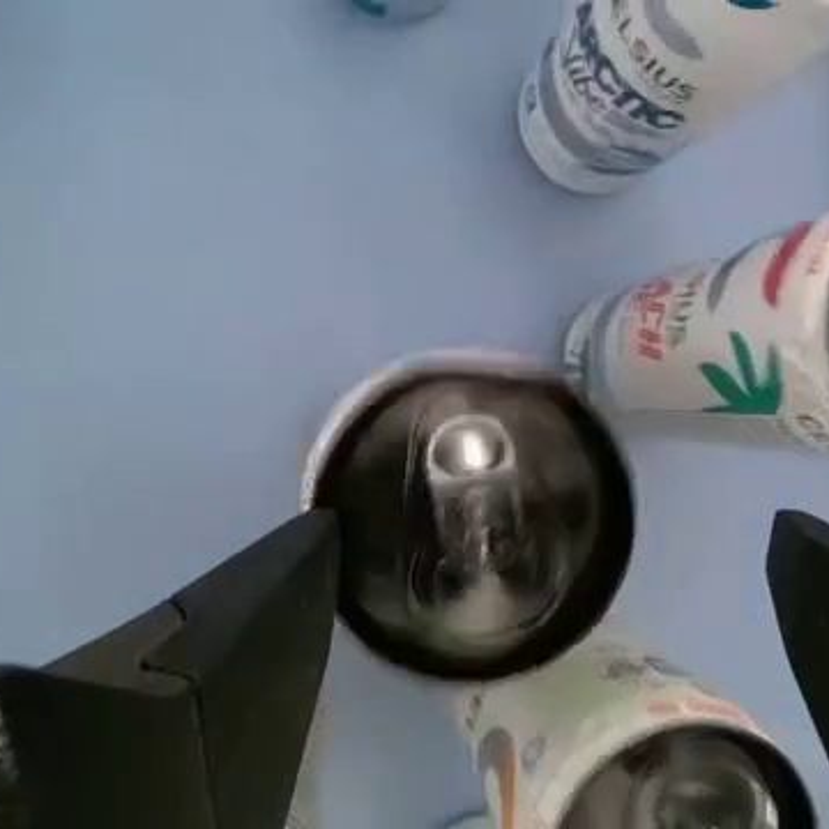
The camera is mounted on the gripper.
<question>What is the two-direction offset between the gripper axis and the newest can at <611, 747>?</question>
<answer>You point straight at the newest can at <611, 747> after moving 1.0cm to the right and 4.4cm down.</answer>
